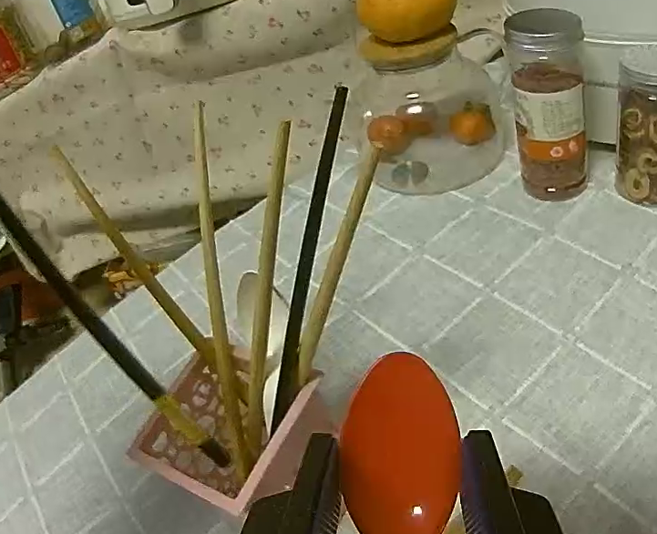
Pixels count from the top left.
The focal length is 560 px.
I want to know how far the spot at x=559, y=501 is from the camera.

~0.265 metres

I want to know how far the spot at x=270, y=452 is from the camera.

~0.231 metres

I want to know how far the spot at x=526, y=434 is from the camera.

~0.301 metres

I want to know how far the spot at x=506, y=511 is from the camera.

~0.084 metres

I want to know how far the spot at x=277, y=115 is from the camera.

~0.716 metres

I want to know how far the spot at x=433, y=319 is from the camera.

~0.383 metres

